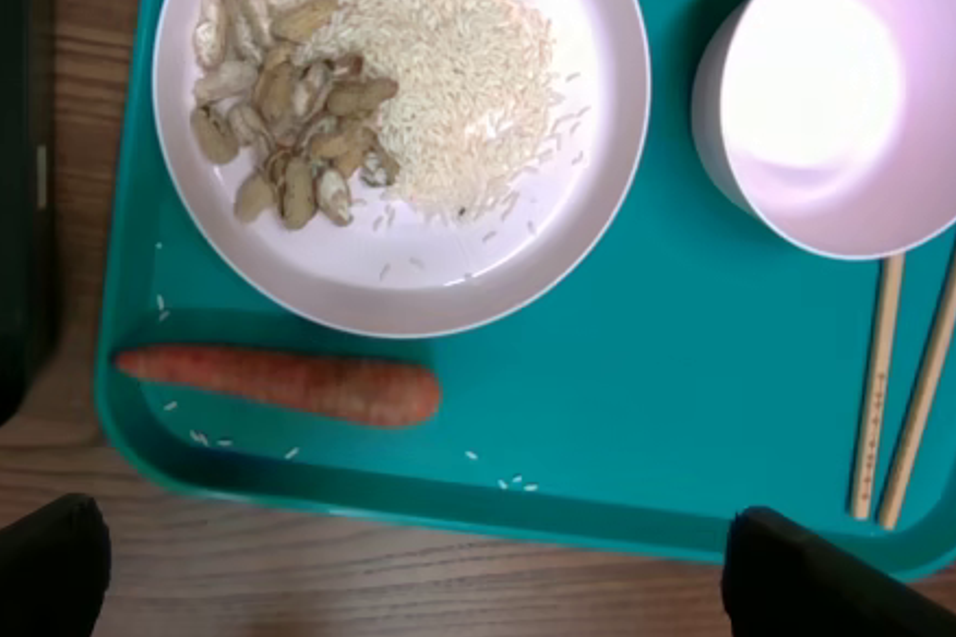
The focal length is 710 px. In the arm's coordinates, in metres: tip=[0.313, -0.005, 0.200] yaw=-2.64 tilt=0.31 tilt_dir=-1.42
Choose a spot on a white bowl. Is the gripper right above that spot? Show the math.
White bowl: pixel (861, 73)
Where the gripper would land: (363, 287)
Gap right in the image: about 0.208 m
Gap up in the image: about 0.090 m
Image right, in the arm's axes = (cos(yaw), sin(yaw)) = (cos(-2.64), sin(-2.64)) = (-0.877, -0.481)
Image up, in the arm's axes = (-sin(yaw), cos(yaw)) = (0.481, -0.877)
Move = gap right * image right + gap up * image up = 0.208 * (-0.877, -0.481) + 0.090 * (0.481, -0.877) = (-0.139, -0.179) m
Target = tip + move = (0.313, -0.005) + (-0.139, -0.179) = (0.174, -0.184) m
Length of the move = sqrt((-0.139)^2 + (-0.179)^2) = 0.227 m
Lined up (within 0.02 m)? 0.227 >= 0.02, so no
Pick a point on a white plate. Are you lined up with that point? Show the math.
White plate: pixel (463, 278)
Where the gripper would land: (363, 287)
Gap right in the image: about 0.042 m
Gap up in the image: about 0.003 m
Image right, in the arm's axes = (cos(yaw), sin(yaw)) = (cos(-2.64), sin(-2.64)) = (-0.877, -0.481)
Image up, in the arm's axes = (-sin(yaw), cos(yaw)) = (0.481, -0.877)
Move = gap right * image right + gap up * image up = 0.042 * (-0.877, -0.481) + 0.003 * (0.481, -0.877) = (-0.035, -0.023) m
Target = tip + move = (0.313, -0.005) + (-0.035, -0.023) = (0.278, -0.028) m
Length of the move = sqrt((-0.035)^2 + (-0.023)^2) = 0.042 m
Lined up (within 0.02 m)? 0.042 >= 0.02, so no
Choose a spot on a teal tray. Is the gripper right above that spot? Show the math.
Teal tray: pixel (658, 393)
Where the gripper would land: (363, 287)
Gap right in the image: about 0.132 m
Gap up in the image: about -0.051 m
Image right, in the arm's axes = (cos(yaw), sin(yaw)) = (cos(-2.64), sin(-2.64)) = (-0.877, -0.481)
Image up, in the arm's axes = (-sin(yaw), cos(yaw)) = (0.481, -0.877)
Move = gap right * image right + gap up * image up = 0.132 * (-0.877, -0.481) + (-0.051) * (0.481, -0.877) = (-0.140, -0.019) m
Target = tip + move = (0.313, -0.005) + (-0.140, -0.019) = (0.173, -0.024) m
Length of the move = sqrt((-0.140)^2 + (-0.019)^2) = 0.141 m
Lined up (within 0.02 m)? 0.141 >= 0.02, so no
